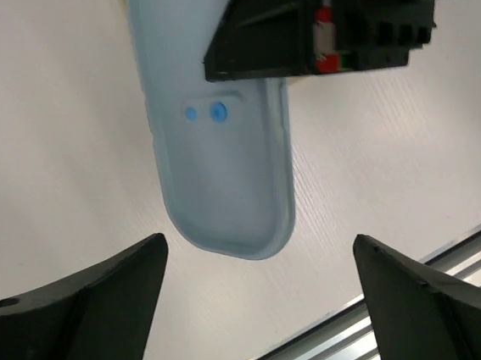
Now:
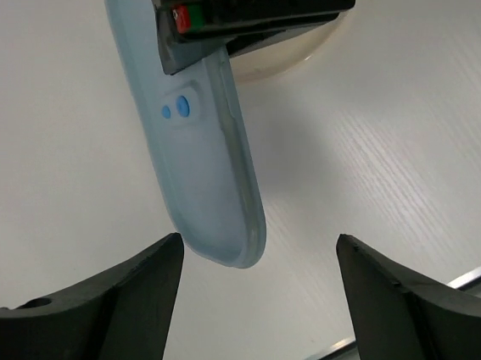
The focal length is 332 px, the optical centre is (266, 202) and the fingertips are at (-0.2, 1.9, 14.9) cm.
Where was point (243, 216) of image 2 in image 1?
[273, 214]
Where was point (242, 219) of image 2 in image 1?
[271, 217]
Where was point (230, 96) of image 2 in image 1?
[286, 113]
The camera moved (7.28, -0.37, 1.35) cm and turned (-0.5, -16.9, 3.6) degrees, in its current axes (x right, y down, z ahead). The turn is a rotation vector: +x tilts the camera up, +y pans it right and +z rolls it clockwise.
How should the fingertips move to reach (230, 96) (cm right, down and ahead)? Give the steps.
In image 1: (286, 113)
Lens distortion: small
Without the rotation = (286, 113) rotated by (0.5, 16.9, -3.6) degrees = (383, 100)
Disparity in x = 383 - 230 = 153 px
Pixels from centre = 383 - 266 = 117 px
Depth = (focal length * move right - pixels from centre * move ahead) / disparity = (332 * 7.28 - 117 * 1.35) / 153 = (2416.96 - 157.95) / 153 = 2259.01 / 153 = 14.8 cm
Right of the camera = (x - centre x) * depth / focal length = (230 - 266) * 14.8 / 332 = -1.6 cm
Down from the camera = (y - centre y) * depth / focal length = (96 - 202) * 14.8 / 332 = -4.7 cm
From the fingertips = (right, down, depth) - fingertips = (-1.6, -4.7, 14.8) - (-0.2, 1.9, 14.9) = (-1.4, -6.6, -0.1) cm
Would the fingertips close on that exact spot? no
